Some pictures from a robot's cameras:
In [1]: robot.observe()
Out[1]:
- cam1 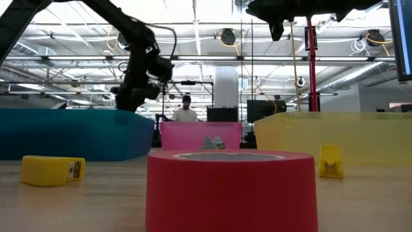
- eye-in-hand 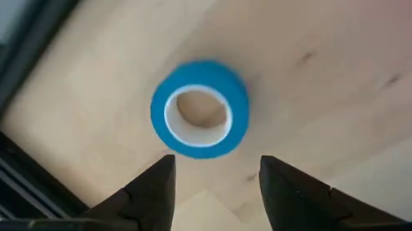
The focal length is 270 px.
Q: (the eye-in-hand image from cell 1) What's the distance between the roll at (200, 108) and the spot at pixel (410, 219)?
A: 17.6 centimeters
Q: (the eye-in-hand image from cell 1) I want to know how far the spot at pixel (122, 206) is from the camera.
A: 6.3 centimeters
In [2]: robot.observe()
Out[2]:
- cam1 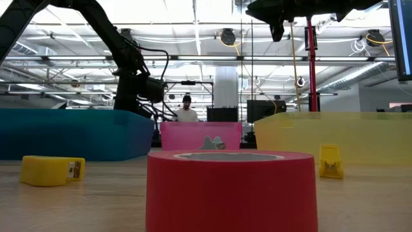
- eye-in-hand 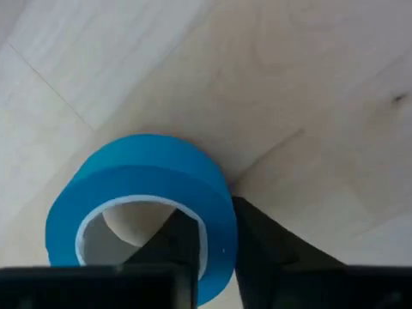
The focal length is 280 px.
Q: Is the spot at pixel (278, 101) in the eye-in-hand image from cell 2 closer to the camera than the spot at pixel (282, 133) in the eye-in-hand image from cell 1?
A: yep
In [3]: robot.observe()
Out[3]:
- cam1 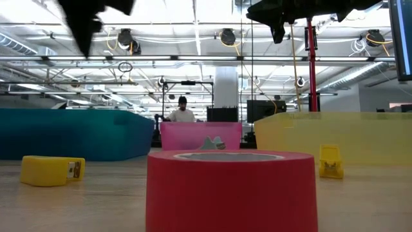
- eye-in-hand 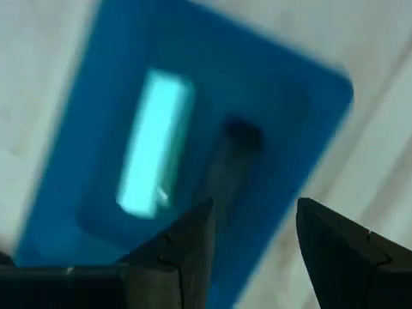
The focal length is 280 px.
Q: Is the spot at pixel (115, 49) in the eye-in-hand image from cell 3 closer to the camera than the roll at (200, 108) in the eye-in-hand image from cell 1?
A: nope
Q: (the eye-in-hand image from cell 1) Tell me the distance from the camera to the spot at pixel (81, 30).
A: 17.3 centimeters
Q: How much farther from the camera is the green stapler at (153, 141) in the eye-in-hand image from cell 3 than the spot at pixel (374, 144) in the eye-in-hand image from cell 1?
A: 3.9 centimeters
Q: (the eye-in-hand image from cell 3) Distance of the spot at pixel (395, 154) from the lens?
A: 24.5 centimeters
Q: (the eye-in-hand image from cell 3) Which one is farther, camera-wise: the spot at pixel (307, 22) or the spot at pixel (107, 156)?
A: the spot at pixel (107, 156)
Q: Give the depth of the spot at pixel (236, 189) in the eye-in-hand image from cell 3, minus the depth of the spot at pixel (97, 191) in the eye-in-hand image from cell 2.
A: 14.3 centimeters
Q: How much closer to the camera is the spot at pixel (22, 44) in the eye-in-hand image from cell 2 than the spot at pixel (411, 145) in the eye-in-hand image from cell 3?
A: 14.8 centimeters
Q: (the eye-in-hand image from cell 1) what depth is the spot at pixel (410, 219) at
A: 20.1 centimeters
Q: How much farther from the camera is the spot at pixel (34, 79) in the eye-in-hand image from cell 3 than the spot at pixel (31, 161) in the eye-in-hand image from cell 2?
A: 17.0 centimeters
